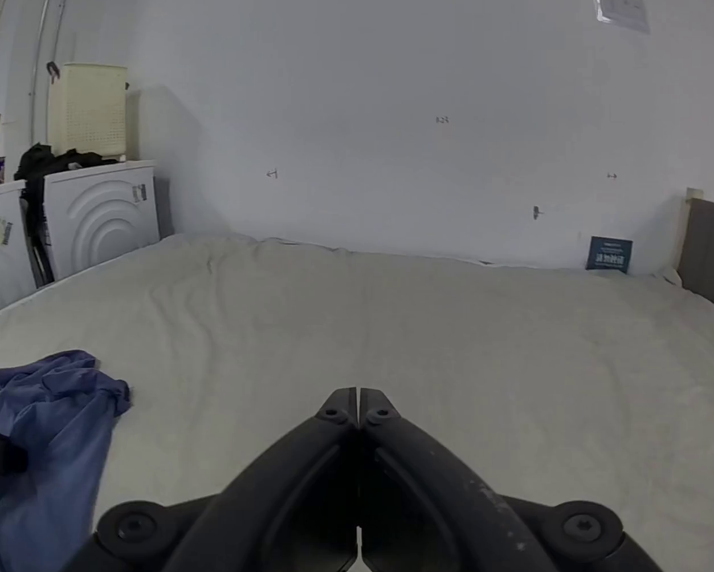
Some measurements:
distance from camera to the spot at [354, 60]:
0.940 m
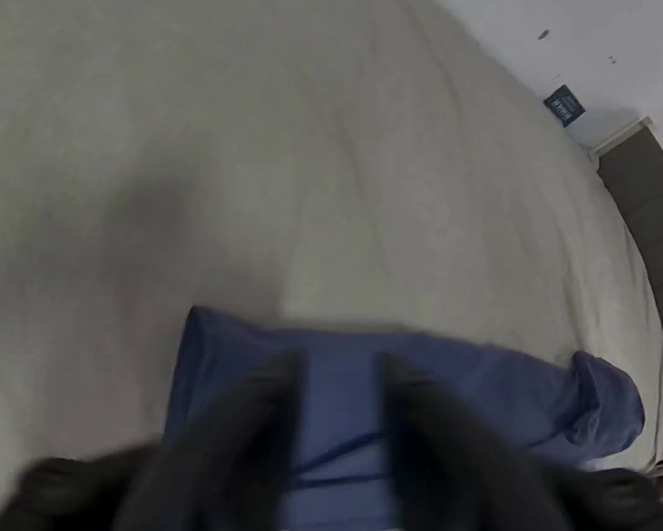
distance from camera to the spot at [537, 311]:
0.407 m
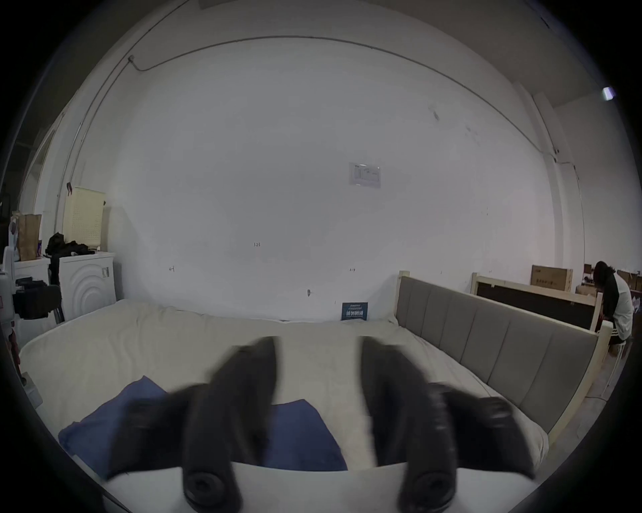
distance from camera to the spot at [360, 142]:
1.167 m
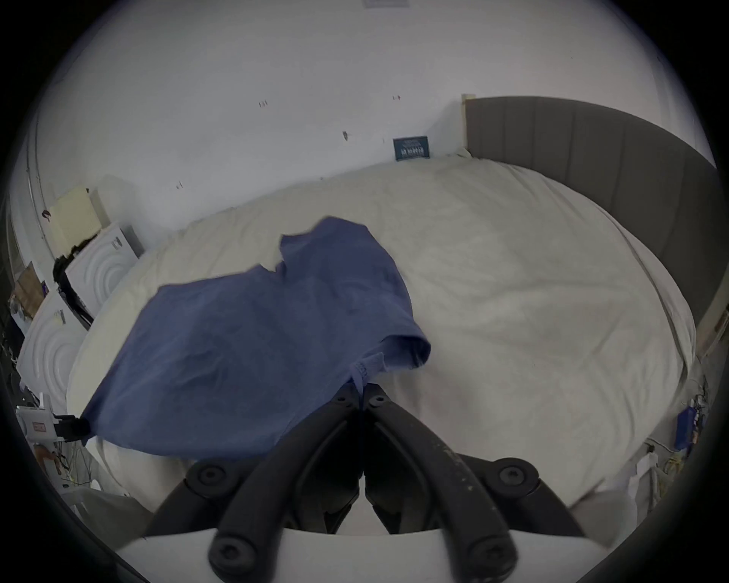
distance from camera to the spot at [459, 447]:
0.137 m
